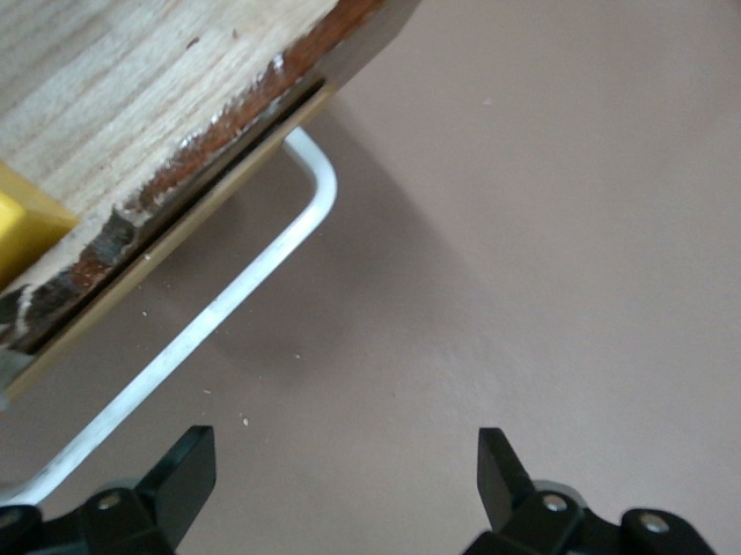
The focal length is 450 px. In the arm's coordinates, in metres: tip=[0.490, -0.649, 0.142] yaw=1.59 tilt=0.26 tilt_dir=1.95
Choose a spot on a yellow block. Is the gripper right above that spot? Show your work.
Yellow block: at (35, 220)
Spot straight below the gripper: (306, 372)
Error right in the picture ≈ -0.090 m
Error up in the picture ≈ 0.081 m
Picture right, in the arm's axes = (cos(yaw), sin(yaw)) = (cos(1.59), sin(1.59)) = (-0.019, 1.000)
Picture up, in the arm's axes = (-sin(yaw), cos(yaw)) = (-1.000, -0.019)
Move = error right × picture right + error up × picture up = -0.090 × (-0.019, 1.000) + 0.081 × (-1.000, -0.019) = (-0.079, -0.092) m
Target = tip + move = (0.490, -0.649) + (-0.079, -0.092) = (0.411, -0.741) m
Distance to move = √((-0.079)² + (-0.092)²) = 0.121 m
Lined up (within 0.02 m)? 0.121 ≥ 0.02, so no
